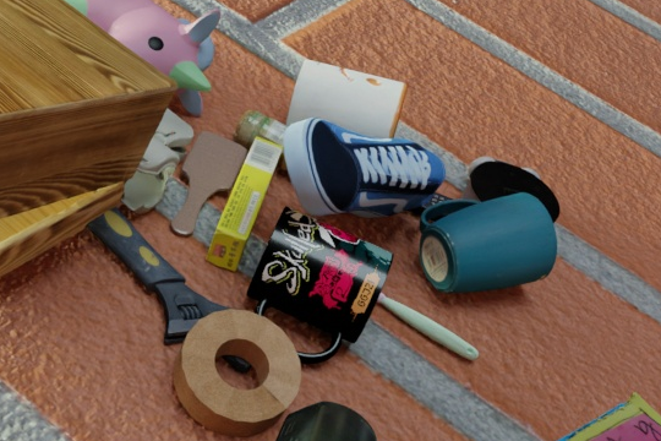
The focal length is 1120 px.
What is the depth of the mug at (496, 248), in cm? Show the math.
Edge pixels: (419, 242), (557, 242)
Physical size across the view: about 12.8 cm
Size in pixels = 557 - 419 = 138 px
Depth = focal length * physical size / size in pixels = 1120 * 12.8 / 138 = 103.9 cm
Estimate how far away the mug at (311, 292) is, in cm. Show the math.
Edge pixels: (357, 237), (302, 361)
Physical size across the view: about 11.2 cm
Size in pixels = sqrt((357 - 302)^2 + (361 - 237)^2) = 136 px
Depth = focal length * physical size / size in pixels = 1120 * 11.2 / 136 = 92.2 cm
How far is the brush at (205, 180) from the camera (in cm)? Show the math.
Edge pixels: (224, 137), (180, 235)
Physical size across the view: about 9.8 cm
Size in pixels = sqrt((224 - 180)^2 + (235 - 137)^2) = 107 px
Depth = focal length * physical size / size in pixels = 1120 * 9.8 / 107 = 102.6 cm
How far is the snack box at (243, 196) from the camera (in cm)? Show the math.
Edge pixels: (269, 140), (219, 268)
Physical size across the view: about 12.3 cm
Size in pixels = sqrt((269 - 219)^2 + (268 - 140)^2) = 137 px
Depth = focal length * physical size / size in pixels = 1120 * 12.3 / 137 = 100.6 cm
